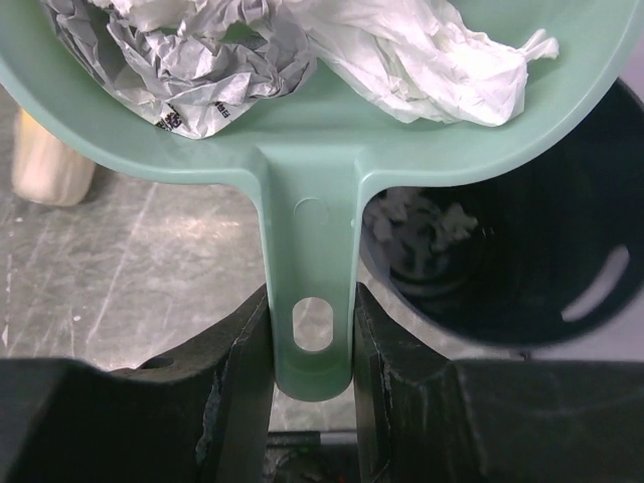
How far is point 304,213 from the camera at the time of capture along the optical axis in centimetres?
10.9

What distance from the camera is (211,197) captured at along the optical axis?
1.583ft

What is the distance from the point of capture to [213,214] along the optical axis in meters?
0.480

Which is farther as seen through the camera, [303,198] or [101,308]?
[101,308]

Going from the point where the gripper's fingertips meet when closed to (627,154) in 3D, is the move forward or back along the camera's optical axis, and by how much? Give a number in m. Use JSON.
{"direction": "forward", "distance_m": 0.113}

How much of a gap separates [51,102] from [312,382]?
108 millimetres

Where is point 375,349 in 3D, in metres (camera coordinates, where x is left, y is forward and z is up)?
(-0.010, 0.084, -0.023)

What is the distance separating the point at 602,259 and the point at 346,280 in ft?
0.794

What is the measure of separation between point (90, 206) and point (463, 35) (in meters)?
0.502

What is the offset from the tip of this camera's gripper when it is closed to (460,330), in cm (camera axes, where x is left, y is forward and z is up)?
(-8.6, 9.4, -3.8)

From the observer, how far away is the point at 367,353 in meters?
0.083

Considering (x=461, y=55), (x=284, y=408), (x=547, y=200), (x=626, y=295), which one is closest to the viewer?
(x=461, y=55)

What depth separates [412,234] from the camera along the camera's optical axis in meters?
0.473

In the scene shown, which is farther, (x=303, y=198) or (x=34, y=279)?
(x=34, y=279)

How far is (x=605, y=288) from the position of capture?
253mm

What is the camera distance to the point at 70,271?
47.5 cm

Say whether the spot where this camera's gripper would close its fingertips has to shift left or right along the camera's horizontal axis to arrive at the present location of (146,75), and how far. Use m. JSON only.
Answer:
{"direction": "left", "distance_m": 0.045}

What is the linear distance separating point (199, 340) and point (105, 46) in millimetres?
83

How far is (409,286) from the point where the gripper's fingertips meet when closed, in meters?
0.335

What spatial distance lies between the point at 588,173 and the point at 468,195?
18.0 centimetres

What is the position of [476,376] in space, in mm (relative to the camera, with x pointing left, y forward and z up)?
(-12, 33, -12)

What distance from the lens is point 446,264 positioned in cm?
47.1

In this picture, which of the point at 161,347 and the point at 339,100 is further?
the point at 161,347

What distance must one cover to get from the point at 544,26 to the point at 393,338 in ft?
0.303

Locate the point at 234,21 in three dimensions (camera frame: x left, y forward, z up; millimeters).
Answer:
(25, 102, 57)

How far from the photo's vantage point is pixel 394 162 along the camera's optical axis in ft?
0.333

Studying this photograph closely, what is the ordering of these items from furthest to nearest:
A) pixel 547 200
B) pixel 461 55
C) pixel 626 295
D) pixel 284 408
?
pixel 284 408 > pixel 547 200 > pixel 626 295 > pixel 461 55
